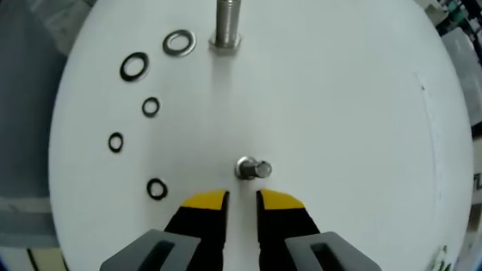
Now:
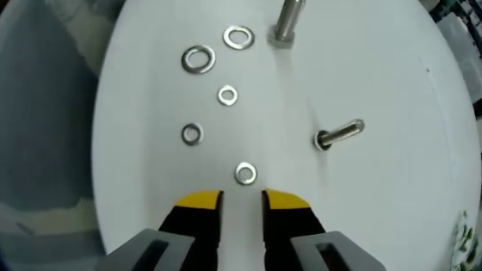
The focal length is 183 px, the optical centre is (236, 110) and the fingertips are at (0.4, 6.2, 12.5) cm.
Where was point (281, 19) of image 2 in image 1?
[217, 23]
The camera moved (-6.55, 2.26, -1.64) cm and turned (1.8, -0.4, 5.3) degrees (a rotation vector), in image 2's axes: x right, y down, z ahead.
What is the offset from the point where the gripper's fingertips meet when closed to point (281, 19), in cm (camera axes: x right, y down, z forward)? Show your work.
In image 1: (217, 23)
Lens distortion: too large to triangulate
Depth: about 16.4 cm
Right of the camera: about 4.5 cm
Down from the camera: about -9.3 cm
Offset = (right, down, depth) - fingertips = (4.5, -9.3, 16.4) - (0.4, 6.2, 12.5) = (4.1, -15.5, 3.9) cm
Between the fingers? no
